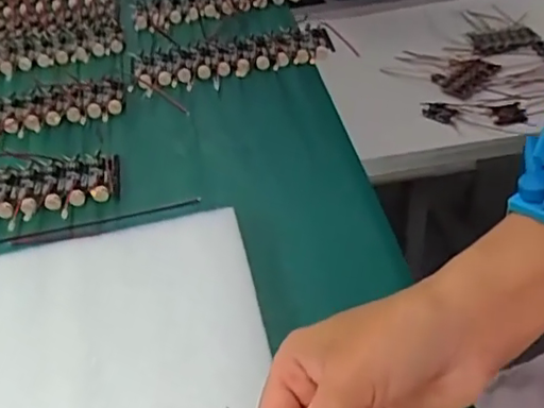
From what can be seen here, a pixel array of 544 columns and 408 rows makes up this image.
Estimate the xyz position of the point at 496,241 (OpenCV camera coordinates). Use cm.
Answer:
(9.6, 1.6, 27.4)

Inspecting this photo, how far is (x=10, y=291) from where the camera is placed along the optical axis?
348mm

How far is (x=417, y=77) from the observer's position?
90.6 cm

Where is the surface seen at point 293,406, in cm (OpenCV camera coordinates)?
(0.9, 8.1, 25.4)

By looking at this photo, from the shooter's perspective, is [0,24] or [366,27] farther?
[366,27]

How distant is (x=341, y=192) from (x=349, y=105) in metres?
0.458

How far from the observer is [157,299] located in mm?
337

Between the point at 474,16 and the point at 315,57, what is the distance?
0.622 meters

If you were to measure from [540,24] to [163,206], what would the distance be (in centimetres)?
81.9

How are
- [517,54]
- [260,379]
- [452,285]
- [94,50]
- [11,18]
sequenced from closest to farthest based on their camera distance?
[452,285], [260,379], [94,50], [11,18], [517,54]

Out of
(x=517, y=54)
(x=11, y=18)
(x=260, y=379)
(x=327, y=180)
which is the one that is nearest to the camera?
(x=260, y=379)

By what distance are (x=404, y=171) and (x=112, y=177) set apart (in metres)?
0.429

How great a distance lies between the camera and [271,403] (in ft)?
0.837

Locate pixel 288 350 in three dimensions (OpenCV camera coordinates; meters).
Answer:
(0.007, 0.061, 0.265)

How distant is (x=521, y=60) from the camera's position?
0.923 meters

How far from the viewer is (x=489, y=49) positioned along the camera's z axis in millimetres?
940

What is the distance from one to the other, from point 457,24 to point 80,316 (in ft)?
2.680

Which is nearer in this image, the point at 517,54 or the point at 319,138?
the point at 319,138

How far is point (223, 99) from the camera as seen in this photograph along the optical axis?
47.8cm

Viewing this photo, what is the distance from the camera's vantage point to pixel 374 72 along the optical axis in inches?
36.03

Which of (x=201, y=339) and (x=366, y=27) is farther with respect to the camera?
(x=366, y=27)

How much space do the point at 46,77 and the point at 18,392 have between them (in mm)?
300

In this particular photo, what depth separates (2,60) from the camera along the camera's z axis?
543 mm
